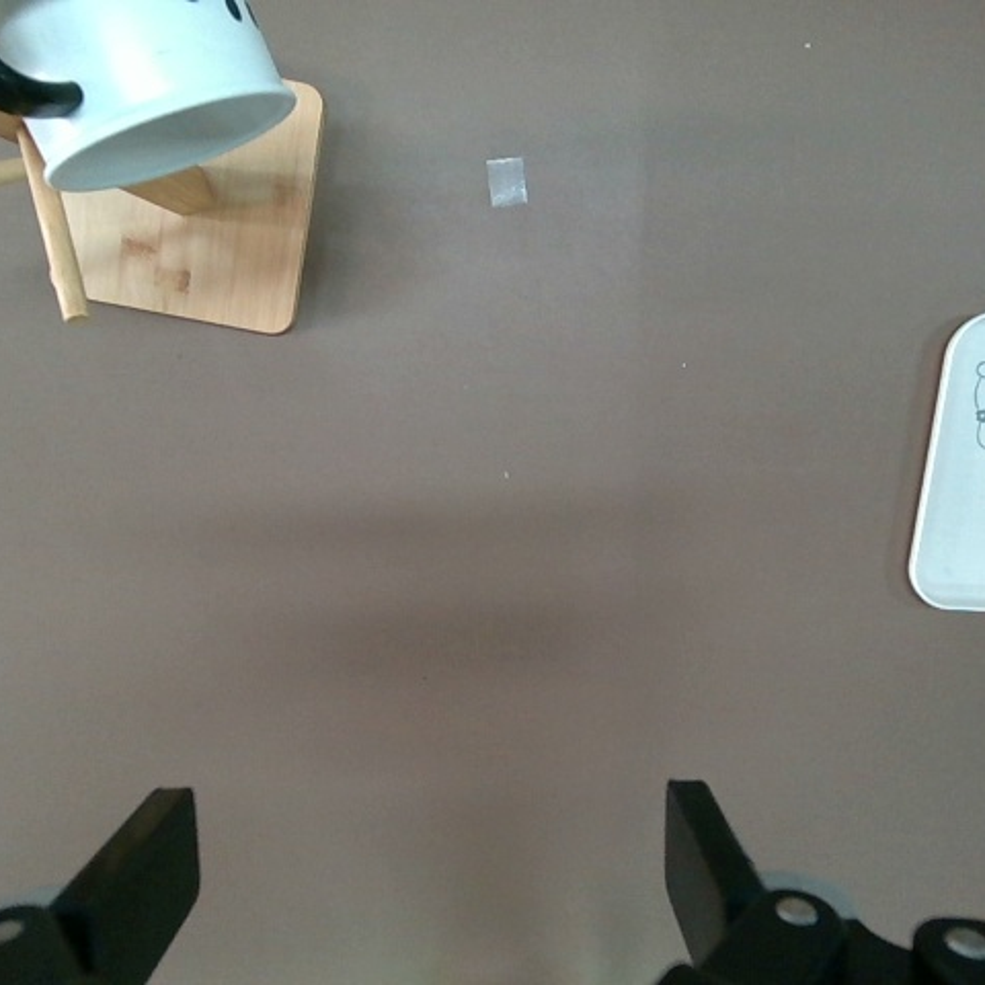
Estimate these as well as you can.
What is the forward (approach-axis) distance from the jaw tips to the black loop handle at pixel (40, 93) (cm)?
9.1cm
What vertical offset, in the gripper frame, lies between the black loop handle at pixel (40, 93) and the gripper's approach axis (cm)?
up 17.9cm
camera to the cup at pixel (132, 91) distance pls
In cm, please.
24.9cm
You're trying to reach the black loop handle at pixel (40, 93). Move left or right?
left
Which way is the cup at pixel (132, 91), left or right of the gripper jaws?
left
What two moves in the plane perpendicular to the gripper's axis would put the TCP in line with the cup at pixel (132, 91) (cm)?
left 10.2cm, then up 18.4cm
